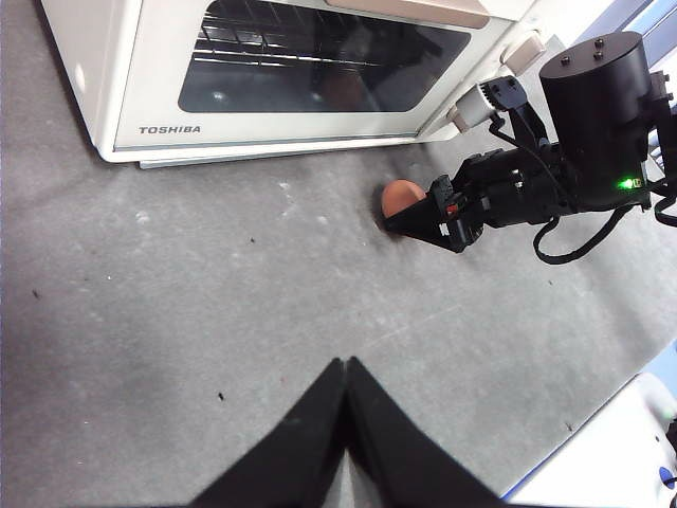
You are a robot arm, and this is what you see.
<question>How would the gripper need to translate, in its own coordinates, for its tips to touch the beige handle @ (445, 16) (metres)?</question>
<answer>Right: 0.059 metres, up: 0.104 metres, forward: 0.220 metres</answer>
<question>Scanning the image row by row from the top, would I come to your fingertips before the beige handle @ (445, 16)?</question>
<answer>No</answer>
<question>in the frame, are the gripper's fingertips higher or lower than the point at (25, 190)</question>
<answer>Lower</answer>
